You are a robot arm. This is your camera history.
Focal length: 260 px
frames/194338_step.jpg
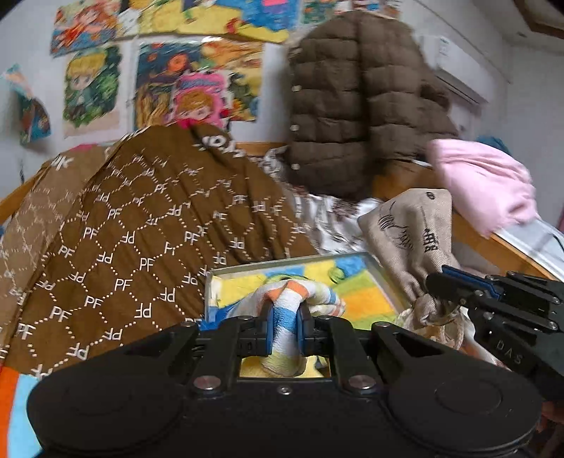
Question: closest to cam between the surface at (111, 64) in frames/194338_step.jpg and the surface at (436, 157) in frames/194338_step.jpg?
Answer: The surface at (436, 157) in frames/194338_step.jpg.

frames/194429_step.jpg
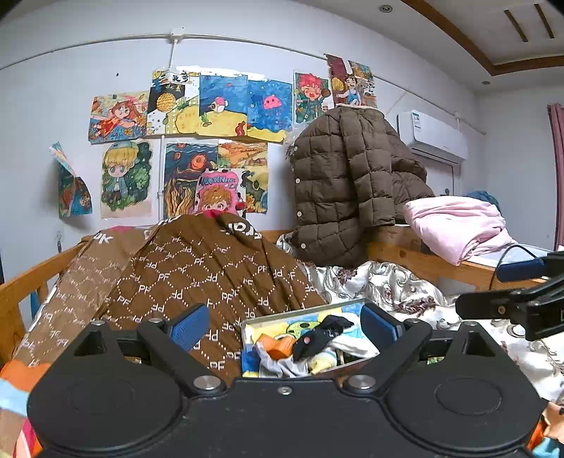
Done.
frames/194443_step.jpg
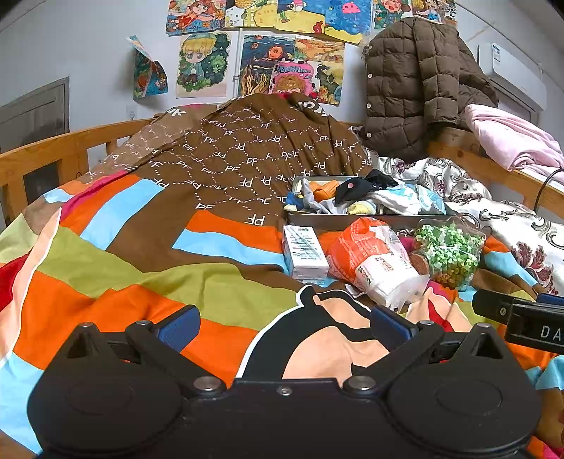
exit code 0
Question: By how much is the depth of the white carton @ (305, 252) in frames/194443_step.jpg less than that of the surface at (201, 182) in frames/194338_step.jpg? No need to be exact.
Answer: 22 centimetres.

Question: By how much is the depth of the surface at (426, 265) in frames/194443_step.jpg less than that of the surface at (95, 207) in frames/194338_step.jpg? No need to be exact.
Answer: 12 centimetres.

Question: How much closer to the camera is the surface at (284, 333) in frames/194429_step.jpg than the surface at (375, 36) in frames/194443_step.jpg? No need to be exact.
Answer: 19 centimetres.

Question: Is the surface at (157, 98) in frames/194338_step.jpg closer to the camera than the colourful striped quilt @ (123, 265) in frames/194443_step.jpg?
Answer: No.

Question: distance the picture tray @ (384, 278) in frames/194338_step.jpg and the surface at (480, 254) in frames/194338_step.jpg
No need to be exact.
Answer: About 24 centimetres.

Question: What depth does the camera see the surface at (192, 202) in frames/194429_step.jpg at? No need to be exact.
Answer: About 119 centimetres.

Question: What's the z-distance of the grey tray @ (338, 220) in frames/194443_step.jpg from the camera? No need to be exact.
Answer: About 50 centimetres.

